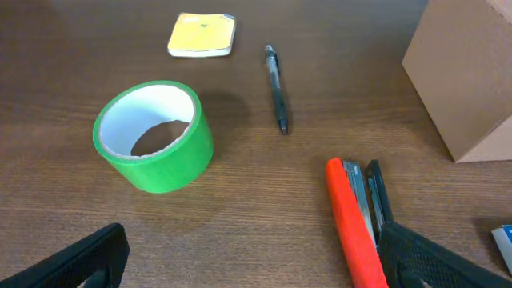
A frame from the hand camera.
In the camera's view, which direction should the gripper travel to reach the yellow spiral notepad, left or right?
Answer: left
Would pulling the green tape roll to the right bring it closer to the centre of the photo?
Answer: yes
Trimming the picture strip by strip from its top, does the yellow spiral notepad survive longer than the green tape roll?
Answer: no
